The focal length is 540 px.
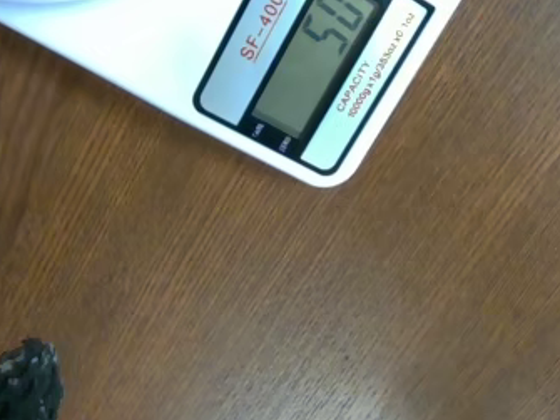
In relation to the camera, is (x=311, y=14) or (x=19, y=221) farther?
(x=19, y=221)

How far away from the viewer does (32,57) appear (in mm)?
199

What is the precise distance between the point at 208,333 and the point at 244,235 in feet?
0.156

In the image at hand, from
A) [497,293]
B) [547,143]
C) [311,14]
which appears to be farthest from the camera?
[497,293]

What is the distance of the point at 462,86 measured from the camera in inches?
7.76

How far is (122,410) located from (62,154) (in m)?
0.116

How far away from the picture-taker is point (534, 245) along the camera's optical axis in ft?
0.713

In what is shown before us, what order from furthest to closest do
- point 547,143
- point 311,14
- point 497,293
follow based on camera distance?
point 497,293, point 547,143, point 311,14

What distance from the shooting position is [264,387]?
242mm

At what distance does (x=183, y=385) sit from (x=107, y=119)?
4.65 inches

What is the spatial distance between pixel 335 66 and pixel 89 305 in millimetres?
140

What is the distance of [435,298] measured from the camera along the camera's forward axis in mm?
226

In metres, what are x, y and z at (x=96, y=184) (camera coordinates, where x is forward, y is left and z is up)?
(0.214, 0.070, 0.010)

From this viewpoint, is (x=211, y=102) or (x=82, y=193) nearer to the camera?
(x=211, y=102)

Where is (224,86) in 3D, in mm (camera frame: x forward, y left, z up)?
(179, 18, 41)

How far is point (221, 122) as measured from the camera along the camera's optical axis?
0.183m

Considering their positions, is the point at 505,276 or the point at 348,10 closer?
the point at 348,10

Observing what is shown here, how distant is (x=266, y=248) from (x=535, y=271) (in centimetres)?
11.3

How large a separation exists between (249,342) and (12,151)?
0.393 feet

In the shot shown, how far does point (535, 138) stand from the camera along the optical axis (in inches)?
7.97

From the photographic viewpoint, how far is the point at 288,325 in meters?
0.232

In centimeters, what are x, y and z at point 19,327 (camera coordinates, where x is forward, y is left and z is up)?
(23.6, 10.8, -4.8)

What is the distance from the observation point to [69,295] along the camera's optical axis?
230mm
